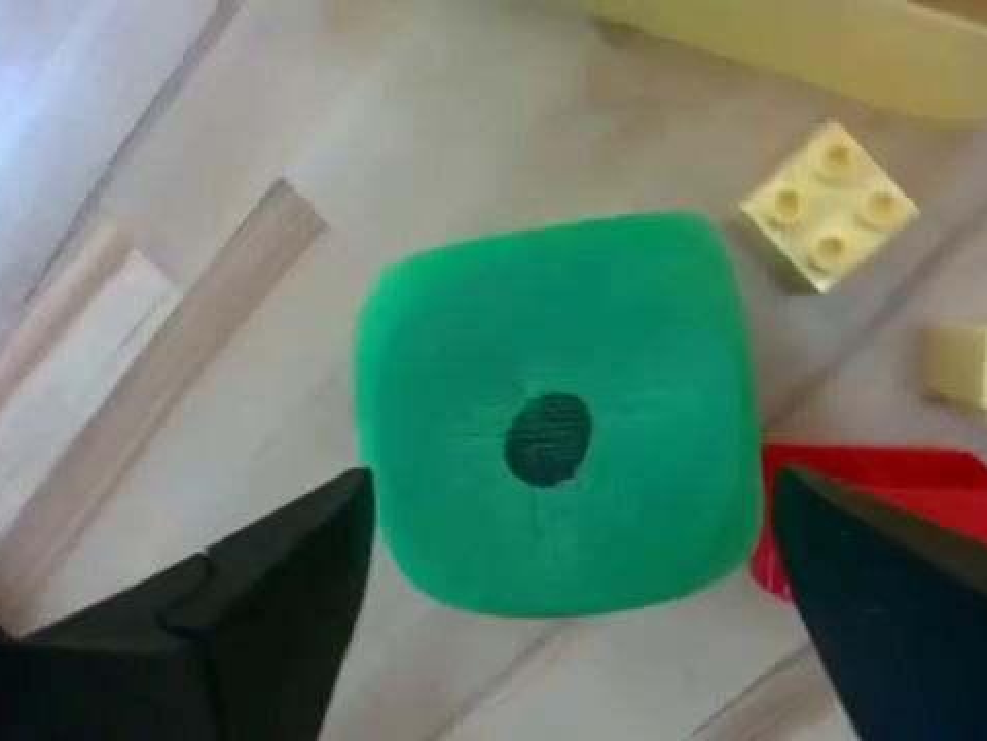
### If a tool sweeps the red block at (967, 509) rightward in the camera image, does the red block at (967, 509) get closer to the green die at (554, 420)?
no

### With the camera turned upside down around its lens axis, which side of the red block at (967, 509) would the green die at (554, 420) be on, left or right?
right

